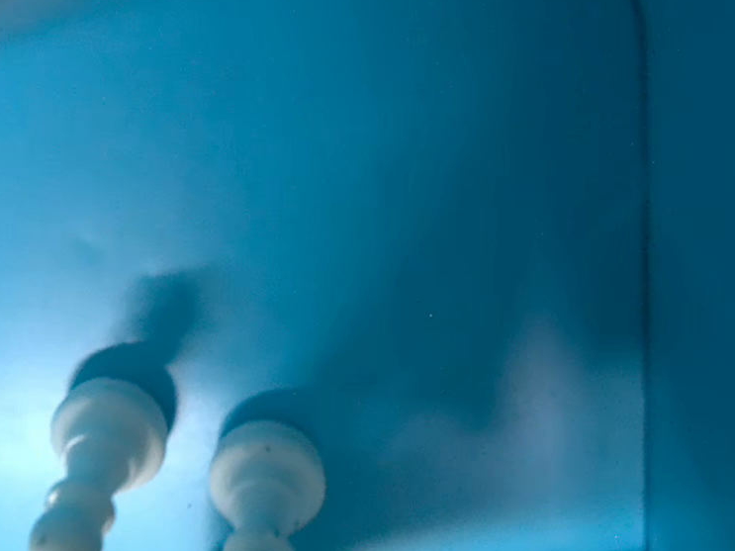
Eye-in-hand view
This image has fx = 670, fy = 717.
Query: I'd like the distance from the camera to the white pawn @ 261,482. (Unit: cm) A rough figure will do. Answer in a sentence.
Result: I'd say 9 cm.
Query: Find the depth of point 58,405. (Unit: cm) A rough figure will do. Tell me briefly.
Result: Close to 9 cm.
Query: Distance of point 607,445 from the lens? (Unit: cm) A rough figure will do. Tell me briefly.
Result: Maybe 9 cm.
Query: How far off is point 662,302 from whoever took this picture? (Unit: cm) A rough figure will do. Answer in a sentence.
Result: Point 662,302 sits about 8 cm away.
Query: Give me the range from the camera to point 597,194. (Unit: cm) A rough figure will do. Answer in a sentence.
Result: It's roughly 8 cm from the lens.
Query: Need depth of point 230,214 from the camera. (Unit: cm) A rough figure will do. Answer in a sentence.
Result: Its depth is about 8 cm.
